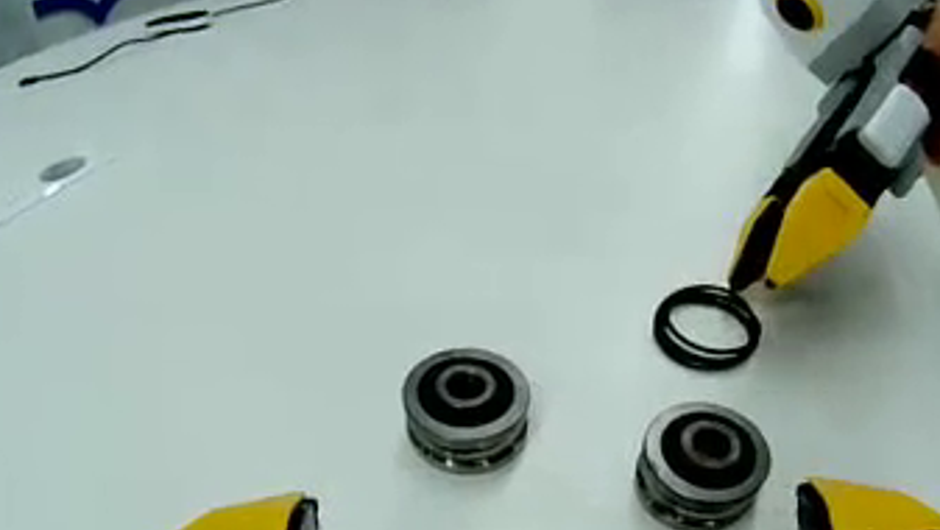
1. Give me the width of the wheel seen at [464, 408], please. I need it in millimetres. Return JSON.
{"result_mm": 39}
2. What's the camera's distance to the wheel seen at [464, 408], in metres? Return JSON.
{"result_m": 0.176}
